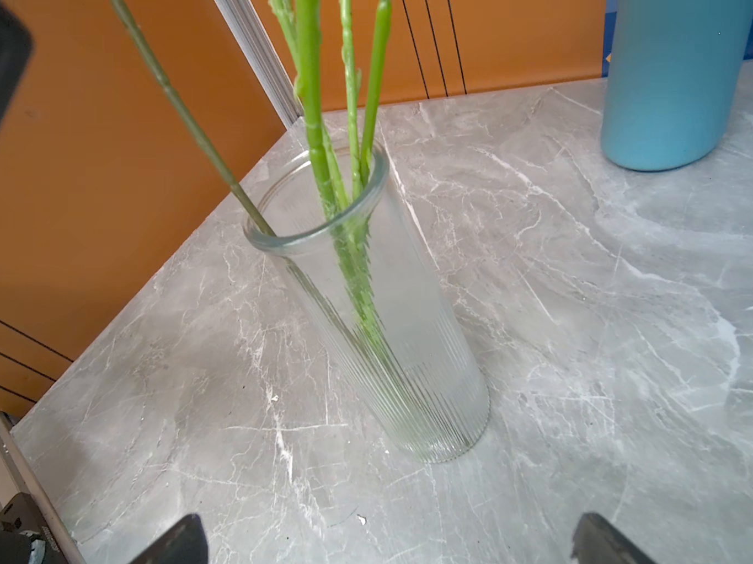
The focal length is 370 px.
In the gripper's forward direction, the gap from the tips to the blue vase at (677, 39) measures 0.272 m.
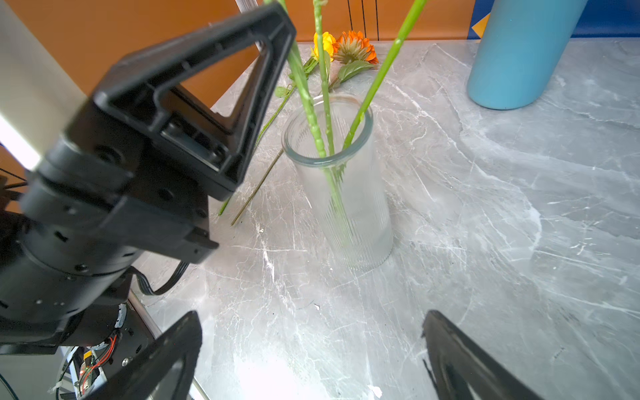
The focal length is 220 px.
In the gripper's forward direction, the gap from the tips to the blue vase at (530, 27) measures 0.254 m.
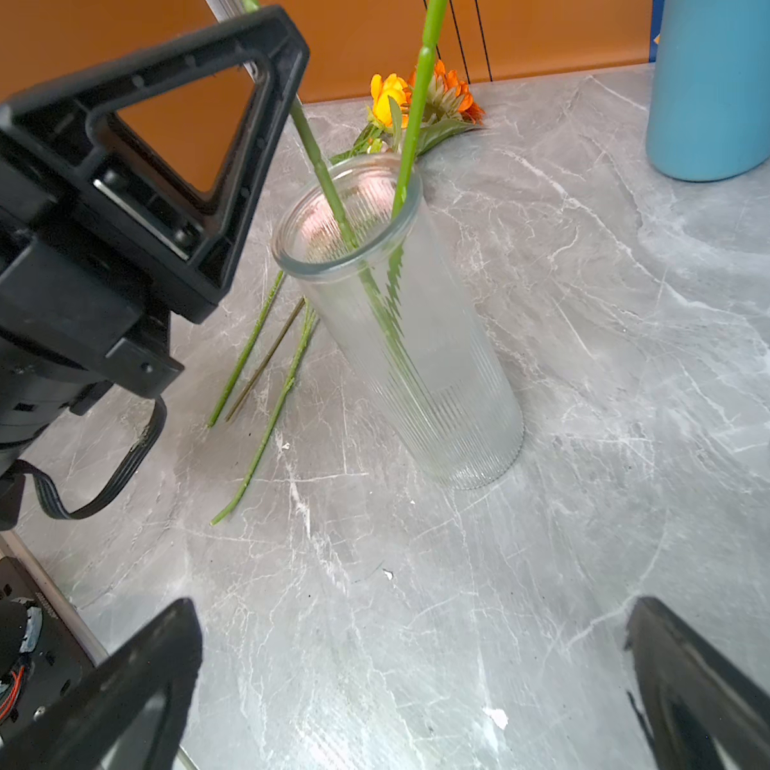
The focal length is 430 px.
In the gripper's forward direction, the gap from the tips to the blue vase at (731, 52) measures 0.286 m.
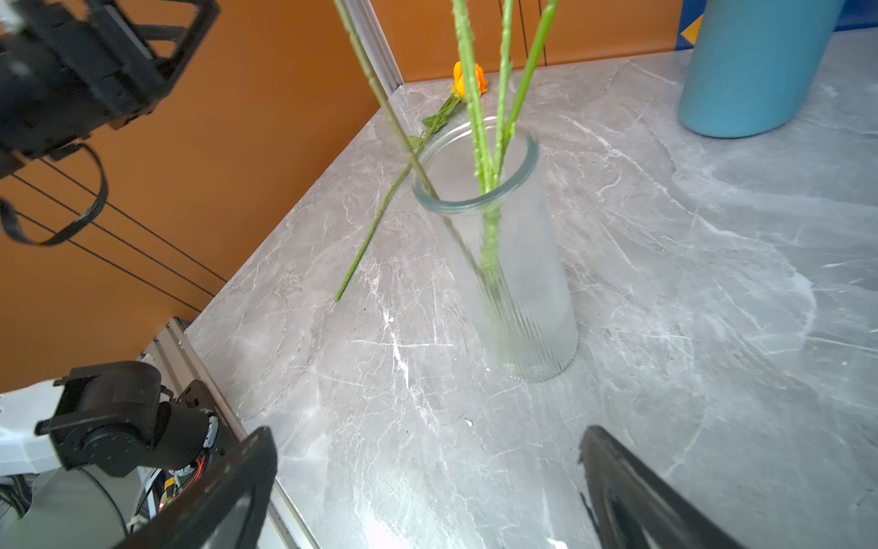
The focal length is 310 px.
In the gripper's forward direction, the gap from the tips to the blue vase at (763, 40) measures 0.252 m.
